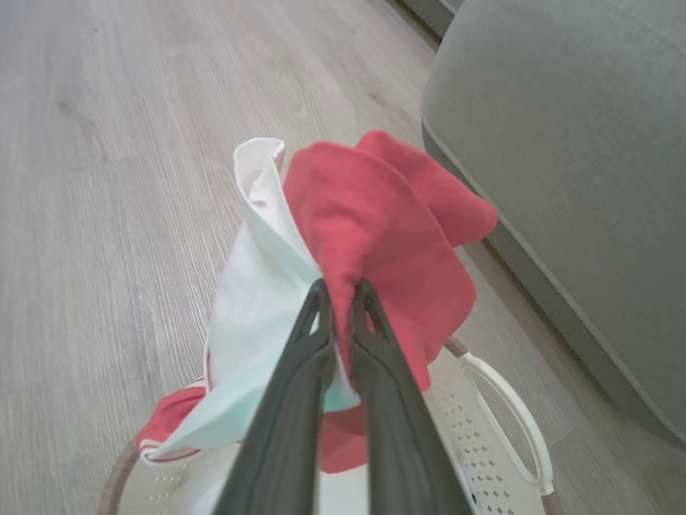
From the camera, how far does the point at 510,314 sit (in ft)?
1.666

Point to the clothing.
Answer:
(382, 214)

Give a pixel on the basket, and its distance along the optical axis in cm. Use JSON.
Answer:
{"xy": [504, 429], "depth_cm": 28.7}

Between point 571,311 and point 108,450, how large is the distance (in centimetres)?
52.7

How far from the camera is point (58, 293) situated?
0.442 metres

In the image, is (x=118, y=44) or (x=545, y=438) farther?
(x=118, y=44)

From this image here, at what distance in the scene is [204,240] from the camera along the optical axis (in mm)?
503

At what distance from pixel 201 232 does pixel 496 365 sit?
0.450 meters

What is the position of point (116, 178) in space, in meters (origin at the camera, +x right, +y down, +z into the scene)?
(-0.350, -0.122, 0.536)

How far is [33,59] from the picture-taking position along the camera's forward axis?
0.646 meters

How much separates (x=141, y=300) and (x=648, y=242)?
553 millimetres

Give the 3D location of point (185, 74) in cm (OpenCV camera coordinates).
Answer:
(-31.1, -36.2, 67.7)

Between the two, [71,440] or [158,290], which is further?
[158,290]

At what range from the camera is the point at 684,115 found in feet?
0.818

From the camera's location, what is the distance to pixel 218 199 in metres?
0.540

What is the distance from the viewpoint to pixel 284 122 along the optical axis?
0.644 metres

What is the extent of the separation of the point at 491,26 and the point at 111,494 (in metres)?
0.535

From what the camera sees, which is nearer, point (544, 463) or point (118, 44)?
point (544, 463)

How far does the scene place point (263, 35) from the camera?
0.777 meters
